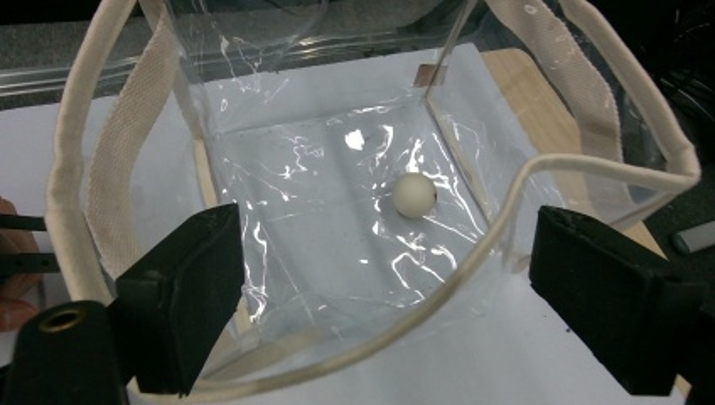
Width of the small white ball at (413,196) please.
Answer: roughly 4.1 cm
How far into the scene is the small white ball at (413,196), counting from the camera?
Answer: roughly 33.9 cm
